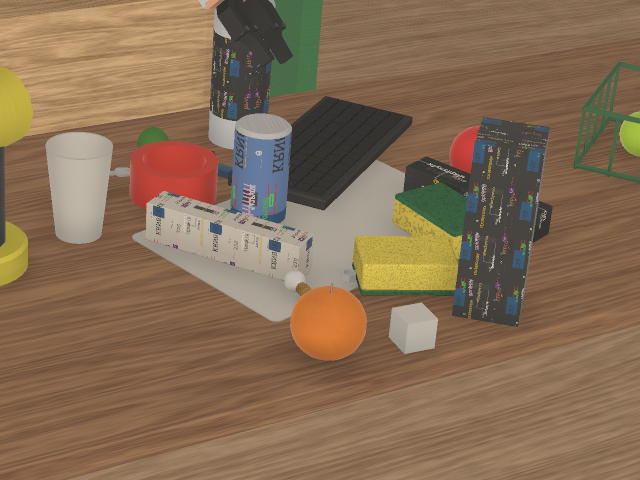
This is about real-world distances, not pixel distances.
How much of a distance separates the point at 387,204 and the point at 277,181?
172mm

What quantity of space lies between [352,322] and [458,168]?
0.459 m

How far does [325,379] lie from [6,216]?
481mm

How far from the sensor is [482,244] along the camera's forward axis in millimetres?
1746

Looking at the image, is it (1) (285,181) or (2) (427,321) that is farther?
(1) (285,181)

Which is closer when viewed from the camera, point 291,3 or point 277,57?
point 277,57

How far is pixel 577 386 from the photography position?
10.747ft

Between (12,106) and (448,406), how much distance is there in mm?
1633

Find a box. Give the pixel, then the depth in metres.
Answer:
(500, 220), 1.730 metres

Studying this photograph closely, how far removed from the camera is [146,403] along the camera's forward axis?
1.599 metres

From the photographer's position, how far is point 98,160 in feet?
5.981

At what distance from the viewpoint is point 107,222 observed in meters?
1.925

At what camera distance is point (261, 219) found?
6.083 feet

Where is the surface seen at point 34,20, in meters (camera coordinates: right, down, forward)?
(-0.633, -0.486, 3.657)

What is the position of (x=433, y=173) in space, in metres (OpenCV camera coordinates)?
(0.139, -0.081, 2.017)

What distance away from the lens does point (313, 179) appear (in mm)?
2026

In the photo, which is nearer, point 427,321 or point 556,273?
point 427,321

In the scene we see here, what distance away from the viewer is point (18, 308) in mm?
1738
